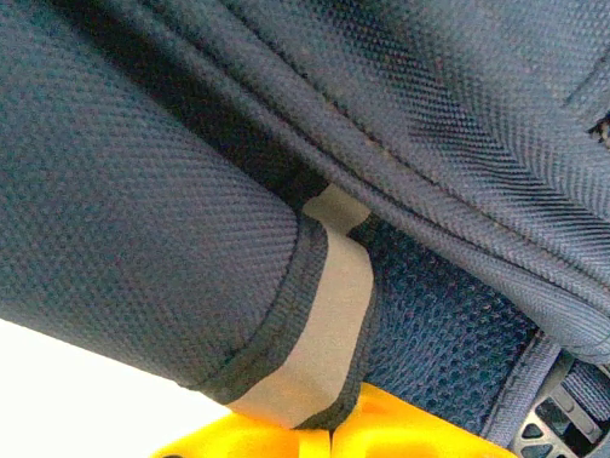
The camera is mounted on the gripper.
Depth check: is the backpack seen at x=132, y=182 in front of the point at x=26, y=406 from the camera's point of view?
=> Yes.
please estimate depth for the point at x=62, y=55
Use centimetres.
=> 5.3 cm.
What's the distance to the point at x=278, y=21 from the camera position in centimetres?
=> 5.7 cm.
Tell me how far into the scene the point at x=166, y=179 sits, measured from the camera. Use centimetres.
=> 5.7 cm.
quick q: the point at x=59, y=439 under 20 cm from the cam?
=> Yes.
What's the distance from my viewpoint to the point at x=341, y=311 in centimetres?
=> 7.0 cm.
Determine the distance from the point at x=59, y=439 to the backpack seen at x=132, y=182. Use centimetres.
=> 9.5 cm.
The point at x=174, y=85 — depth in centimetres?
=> 6.5 cm.
